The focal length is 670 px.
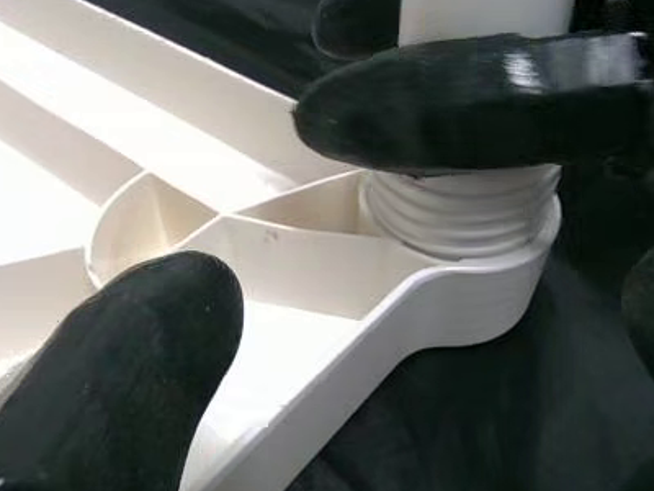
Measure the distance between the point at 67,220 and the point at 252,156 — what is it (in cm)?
6.2

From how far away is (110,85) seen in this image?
26.9cm

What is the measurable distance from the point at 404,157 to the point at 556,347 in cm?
9.6

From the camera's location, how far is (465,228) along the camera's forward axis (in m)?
0.161

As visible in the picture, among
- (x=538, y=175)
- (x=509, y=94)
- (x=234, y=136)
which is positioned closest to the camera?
(x=509, y=94)

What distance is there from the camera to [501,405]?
17.7 centimetres

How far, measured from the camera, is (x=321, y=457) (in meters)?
0.168

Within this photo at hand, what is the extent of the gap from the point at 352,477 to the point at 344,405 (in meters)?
0.018

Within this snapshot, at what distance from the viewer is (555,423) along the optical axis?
17.4 centimetres

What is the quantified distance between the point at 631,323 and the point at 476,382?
0.089 metres

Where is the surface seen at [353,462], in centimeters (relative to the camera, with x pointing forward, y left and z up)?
(16.5, -0.7, -5.4)

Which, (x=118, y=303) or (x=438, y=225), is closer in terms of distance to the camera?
(x=118, y=303)

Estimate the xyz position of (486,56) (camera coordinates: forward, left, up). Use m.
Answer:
(0.112, -0.027, 0.032)

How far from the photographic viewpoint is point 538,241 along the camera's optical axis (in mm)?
172

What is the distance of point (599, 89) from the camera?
4.32 inches

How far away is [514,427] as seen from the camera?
0.569 feet

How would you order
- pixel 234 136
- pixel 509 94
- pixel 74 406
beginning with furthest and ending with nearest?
pixel 234 136, pixel 509 94, pixel 74 406

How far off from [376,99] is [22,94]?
16.0 centimetres

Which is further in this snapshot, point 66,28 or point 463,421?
point 66,28

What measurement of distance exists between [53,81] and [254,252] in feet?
0.478

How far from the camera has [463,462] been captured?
16.6 cm

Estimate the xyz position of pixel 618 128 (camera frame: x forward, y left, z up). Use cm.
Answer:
(11.4, -5.1, 2.1)

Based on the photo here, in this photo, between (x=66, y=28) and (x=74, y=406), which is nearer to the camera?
(x=74, y=406)
